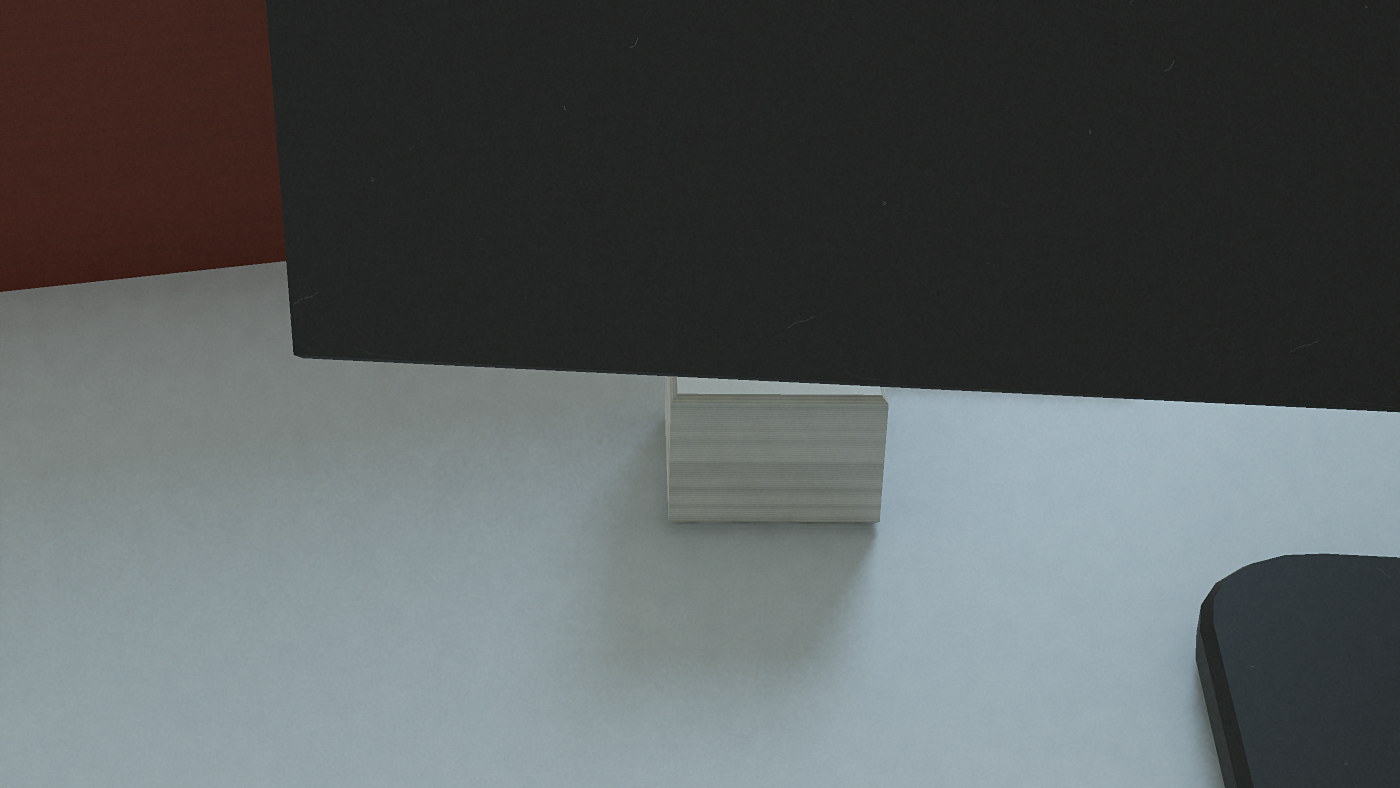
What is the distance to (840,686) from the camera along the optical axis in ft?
1.250

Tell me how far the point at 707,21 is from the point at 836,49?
1.6cm

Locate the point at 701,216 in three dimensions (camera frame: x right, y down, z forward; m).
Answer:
(0.000, -0.023, 0.280)

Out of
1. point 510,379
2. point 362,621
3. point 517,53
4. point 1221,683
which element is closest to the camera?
point 517,53

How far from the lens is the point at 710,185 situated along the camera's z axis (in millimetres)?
278

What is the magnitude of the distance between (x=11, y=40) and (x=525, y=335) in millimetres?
233

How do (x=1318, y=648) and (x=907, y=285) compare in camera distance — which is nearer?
(x=907, y=285)

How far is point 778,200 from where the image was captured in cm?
27.9

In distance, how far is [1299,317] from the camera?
28.2 cm

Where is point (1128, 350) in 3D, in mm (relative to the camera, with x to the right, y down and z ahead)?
(56, -6, 286)

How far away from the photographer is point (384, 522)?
16.63 inches

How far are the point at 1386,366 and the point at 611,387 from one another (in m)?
0.214

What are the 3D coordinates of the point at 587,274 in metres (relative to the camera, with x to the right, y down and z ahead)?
(-0.015, -0.015, 0.285)

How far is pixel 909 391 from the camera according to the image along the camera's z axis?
0.471 meters

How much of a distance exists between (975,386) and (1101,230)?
0.027 m

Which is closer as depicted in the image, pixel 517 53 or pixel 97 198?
pixel 517 53

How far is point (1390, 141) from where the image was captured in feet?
0.885

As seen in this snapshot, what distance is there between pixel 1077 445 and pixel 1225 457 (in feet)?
0.099

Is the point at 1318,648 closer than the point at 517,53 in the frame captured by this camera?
No

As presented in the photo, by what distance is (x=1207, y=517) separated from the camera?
1.413 feet

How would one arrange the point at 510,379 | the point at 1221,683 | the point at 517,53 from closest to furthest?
the point at 517,53 < the point at 1221,683 < the point at 510,379

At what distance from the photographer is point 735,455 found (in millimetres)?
416

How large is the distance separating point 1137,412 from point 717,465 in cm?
10.2
